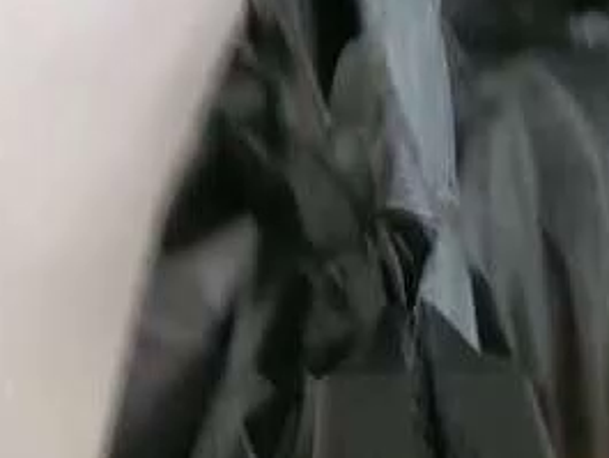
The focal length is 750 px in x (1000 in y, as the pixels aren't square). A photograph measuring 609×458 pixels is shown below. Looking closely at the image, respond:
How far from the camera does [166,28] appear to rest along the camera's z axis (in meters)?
0.403

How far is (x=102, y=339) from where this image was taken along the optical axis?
1.553ft

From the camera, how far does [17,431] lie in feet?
1.600

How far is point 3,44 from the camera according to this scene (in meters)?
0.389

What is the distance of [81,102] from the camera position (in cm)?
41.0

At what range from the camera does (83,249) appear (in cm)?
44.7

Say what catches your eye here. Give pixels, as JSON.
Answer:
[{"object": "bag", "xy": [534, 249]}]

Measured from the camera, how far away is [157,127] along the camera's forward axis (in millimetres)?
424

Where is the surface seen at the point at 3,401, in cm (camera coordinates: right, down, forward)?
(-19.0, 8.3, 47.7)

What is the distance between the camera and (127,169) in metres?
0.430
